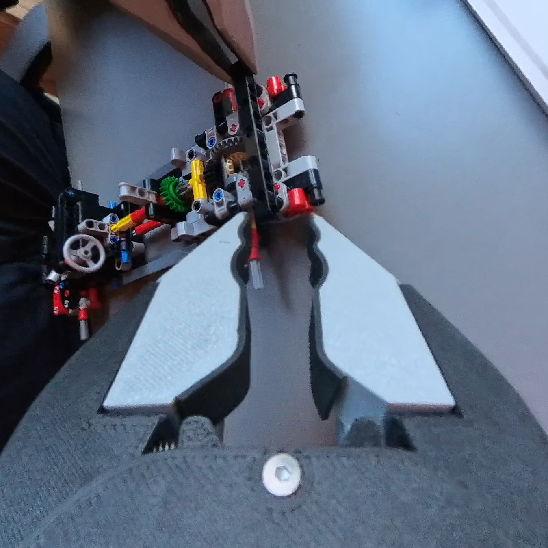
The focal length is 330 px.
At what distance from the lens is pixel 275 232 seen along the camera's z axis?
0.592 feet

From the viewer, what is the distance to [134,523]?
0.048 metres

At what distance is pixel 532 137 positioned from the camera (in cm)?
11.6

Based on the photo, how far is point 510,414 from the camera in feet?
0.209

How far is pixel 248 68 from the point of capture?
0.152 meters

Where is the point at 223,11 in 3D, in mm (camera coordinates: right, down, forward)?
(-22, -111, 130)

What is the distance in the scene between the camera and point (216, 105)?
17.5cm

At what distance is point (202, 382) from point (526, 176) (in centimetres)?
13.2

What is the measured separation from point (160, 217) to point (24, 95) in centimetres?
23.6

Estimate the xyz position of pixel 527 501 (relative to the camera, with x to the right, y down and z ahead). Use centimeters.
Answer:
(3.9, 3.5, 5.3)

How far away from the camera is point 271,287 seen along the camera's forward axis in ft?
0.596

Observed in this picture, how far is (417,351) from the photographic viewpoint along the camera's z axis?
76 mm

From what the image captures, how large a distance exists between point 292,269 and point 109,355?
0.111 m

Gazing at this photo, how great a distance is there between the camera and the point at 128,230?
0.229 metres

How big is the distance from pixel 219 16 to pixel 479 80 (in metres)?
0.111

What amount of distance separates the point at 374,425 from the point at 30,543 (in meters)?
0.053

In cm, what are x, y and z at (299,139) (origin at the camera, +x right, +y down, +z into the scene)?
(1.4, -7.4, 17.2)
